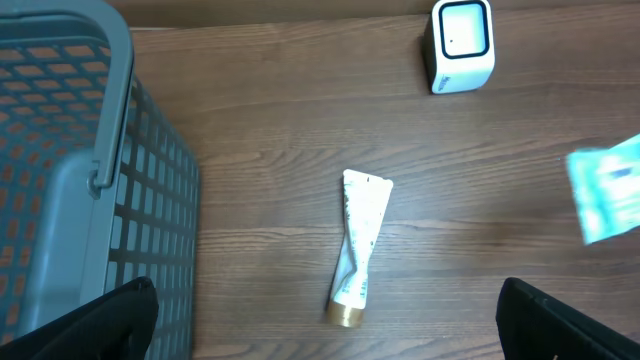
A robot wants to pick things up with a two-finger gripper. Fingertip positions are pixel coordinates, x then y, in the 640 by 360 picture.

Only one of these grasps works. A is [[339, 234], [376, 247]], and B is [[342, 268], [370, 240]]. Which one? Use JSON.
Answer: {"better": "A", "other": "too_narrow"}

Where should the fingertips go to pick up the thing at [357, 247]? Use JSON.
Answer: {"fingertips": [[338, 241], [378, 252]]}

